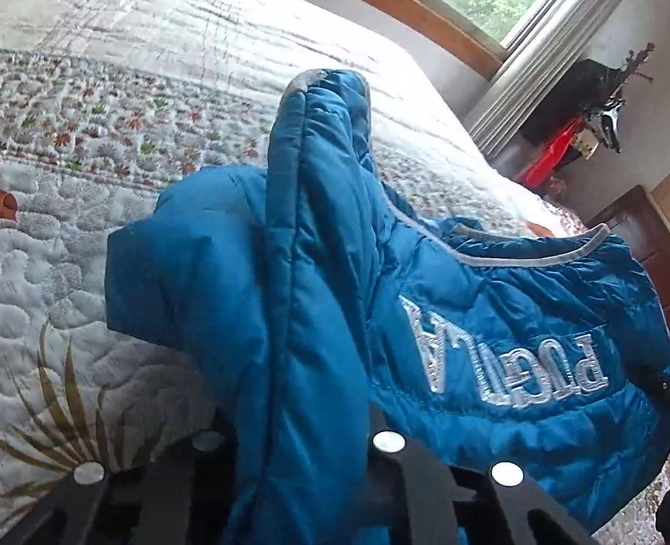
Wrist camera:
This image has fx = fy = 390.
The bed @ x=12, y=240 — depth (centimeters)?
16.3
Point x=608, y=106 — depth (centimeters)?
172.4
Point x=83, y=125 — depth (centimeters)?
23.2
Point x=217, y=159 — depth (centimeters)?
28.7
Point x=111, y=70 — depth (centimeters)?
28.6
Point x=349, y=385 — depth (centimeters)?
8.5
